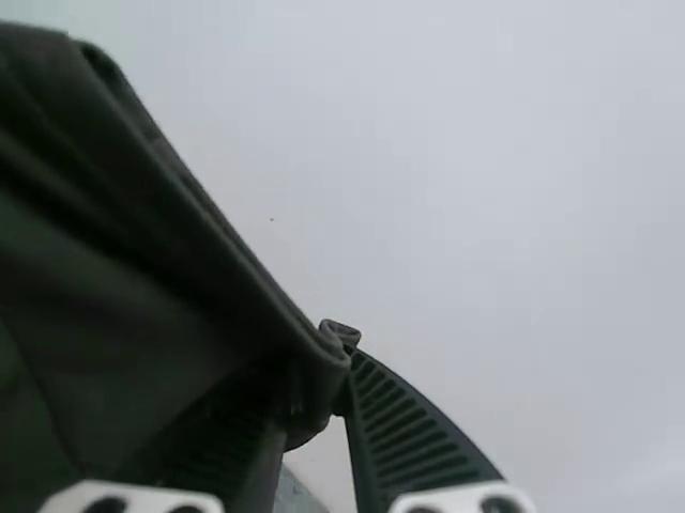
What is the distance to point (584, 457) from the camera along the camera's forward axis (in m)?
0.360

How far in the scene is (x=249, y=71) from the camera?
0.282m

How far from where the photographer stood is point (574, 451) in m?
0.359

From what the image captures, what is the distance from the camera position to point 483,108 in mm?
282

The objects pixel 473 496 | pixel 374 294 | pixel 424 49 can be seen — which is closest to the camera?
pixel 473 496

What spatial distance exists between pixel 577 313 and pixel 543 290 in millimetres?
29

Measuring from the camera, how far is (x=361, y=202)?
303mm

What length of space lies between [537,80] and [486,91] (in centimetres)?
2.8

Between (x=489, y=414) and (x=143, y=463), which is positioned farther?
(x=489, y=414)

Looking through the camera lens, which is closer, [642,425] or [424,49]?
[424,49]

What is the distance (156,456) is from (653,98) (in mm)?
305

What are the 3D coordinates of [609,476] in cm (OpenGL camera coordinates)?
(20.4, -16.9, -36.5)

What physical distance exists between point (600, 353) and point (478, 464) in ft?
0.955

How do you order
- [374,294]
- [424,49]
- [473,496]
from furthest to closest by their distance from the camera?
1. [374,294]
2. [424,49]
3. [473,496]

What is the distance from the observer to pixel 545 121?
0.281 metres

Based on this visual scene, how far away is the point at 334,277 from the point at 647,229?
19.5 centimetres

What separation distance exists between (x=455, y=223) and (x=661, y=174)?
121 millimetres

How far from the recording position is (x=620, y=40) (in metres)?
0.262

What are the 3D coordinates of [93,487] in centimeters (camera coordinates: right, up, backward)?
(-3.5, -3.4, -6.9)

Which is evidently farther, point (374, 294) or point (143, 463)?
point (374, 294)

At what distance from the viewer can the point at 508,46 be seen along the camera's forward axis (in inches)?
10.60

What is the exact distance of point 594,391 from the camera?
34.0 centimetres

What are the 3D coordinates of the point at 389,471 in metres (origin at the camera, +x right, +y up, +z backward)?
(0.008, -0.037, -0.083)
